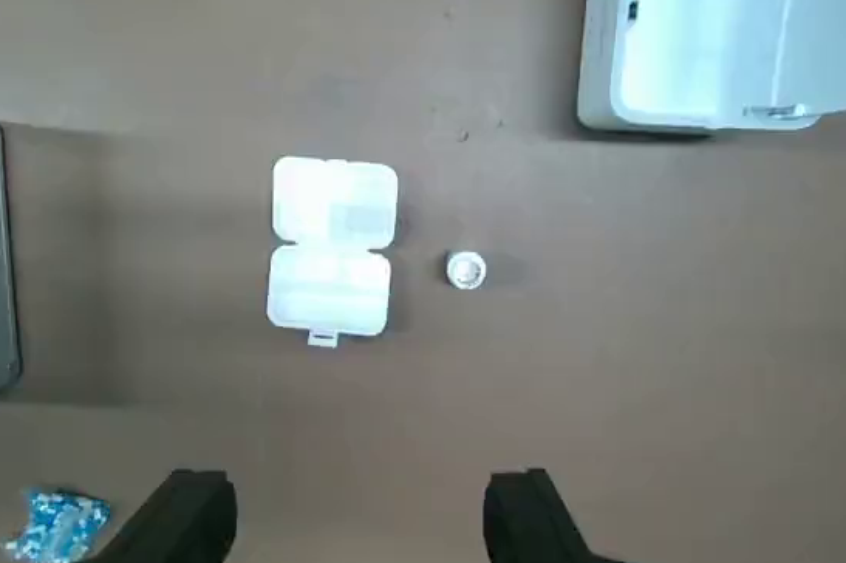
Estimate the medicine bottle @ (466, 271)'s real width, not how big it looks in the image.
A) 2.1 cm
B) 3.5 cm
B
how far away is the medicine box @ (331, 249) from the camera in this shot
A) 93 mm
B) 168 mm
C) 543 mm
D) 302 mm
C
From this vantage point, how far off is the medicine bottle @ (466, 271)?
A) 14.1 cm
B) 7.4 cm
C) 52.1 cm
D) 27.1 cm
C
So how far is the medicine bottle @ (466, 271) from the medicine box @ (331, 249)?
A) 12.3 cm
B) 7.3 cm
A
